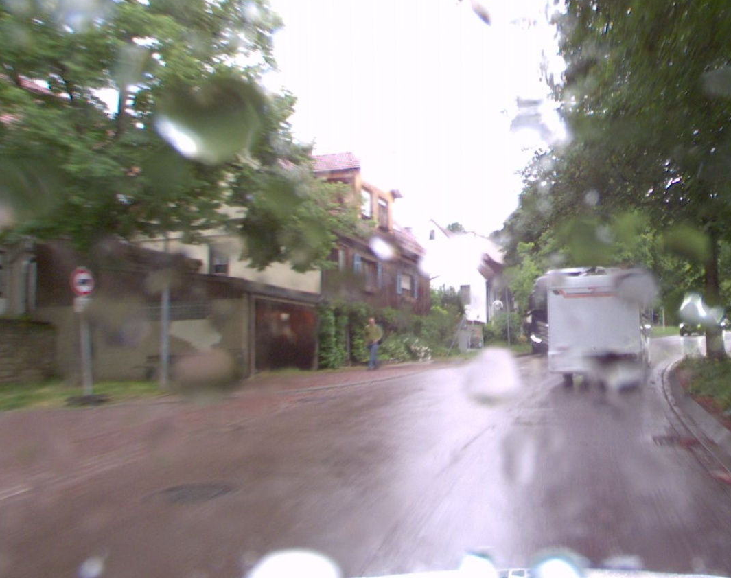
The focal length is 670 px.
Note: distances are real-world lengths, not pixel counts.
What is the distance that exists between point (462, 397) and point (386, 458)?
620 centimetres

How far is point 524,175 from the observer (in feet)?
61.1

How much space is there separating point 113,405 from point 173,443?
22.3ft

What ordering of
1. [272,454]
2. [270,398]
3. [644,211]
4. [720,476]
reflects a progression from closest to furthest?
[720,476], [272,454], [270,398], [644,211]

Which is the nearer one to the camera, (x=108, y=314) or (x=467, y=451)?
(x=467, y=451)

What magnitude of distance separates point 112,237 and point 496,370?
35.5 ft

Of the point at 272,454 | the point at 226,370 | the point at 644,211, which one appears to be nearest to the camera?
the point at 272,454

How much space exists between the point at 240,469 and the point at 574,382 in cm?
937

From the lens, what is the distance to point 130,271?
2255cm

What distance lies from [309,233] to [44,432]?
8917 millimetres

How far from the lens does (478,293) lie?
47254mm

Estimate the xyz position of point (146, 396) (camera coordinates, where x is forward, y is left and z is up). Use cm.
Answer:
(1688, 480, -248)

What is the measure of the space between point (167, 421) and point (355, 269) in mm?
16190

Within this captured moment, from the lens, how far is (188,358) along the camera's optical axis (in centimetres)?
2114

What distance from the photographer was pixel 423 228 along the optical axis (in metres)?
52.0

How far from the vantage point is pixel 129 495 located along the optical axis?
6636 mm

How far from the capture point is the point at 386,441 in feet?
29.0

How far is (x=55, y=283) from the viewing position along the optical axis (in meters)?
23.7

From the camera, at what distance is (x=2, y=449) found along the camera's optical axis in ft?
32.5

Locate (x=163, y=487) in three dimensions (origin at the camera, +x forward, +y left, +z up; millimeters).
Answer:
(6919, 1834, -1882)

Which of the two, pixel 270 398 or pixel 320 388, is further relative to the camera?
pixel 320 388

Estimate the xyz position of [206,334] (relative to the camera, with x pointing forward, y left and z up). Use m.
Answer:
(20.80, 4.30, -1.34)

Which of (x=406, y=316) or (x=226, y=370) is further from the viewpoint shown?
(x=406, y=316)
